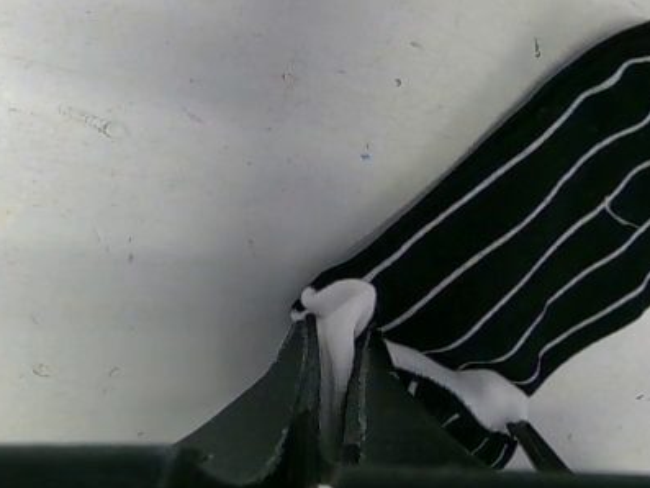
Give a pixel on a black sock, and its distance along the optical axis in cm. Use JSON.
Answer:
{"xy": [570, 218], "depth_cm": 16.3}

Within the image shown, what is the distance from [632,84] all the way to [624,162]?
21 millimetres

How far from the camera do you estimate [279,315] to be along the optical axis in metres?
0.15

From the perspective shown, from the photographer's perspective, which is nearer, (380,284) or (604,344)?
(380,284)

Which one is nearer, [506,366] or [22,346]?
[22,346]

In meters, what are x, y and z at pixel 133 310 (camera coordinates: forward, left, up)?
(0.140, 0.041, -0.014)

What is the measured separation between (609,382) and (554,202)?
0.09 meters

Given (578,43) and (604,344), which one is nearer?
(578,43)

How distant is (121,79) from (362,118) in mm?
49

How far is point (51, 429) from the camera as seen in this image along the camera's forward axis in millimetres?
146

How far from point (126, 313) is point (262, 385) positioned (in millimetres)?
49

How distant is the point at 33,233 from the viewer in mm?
126

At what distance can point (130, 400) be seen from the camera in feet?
0.49

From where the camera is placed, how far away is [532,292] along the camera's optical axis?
0.553 feet

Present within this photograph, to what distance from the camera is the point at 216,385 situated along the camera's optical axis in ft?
0.51

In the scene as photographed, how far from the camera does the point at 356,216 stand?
14.9 cm

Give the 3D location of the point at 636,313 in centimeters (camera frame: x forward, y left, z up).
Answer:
(18.7, -9.4, -2.1)

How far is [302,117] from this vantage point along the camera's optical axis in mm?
134
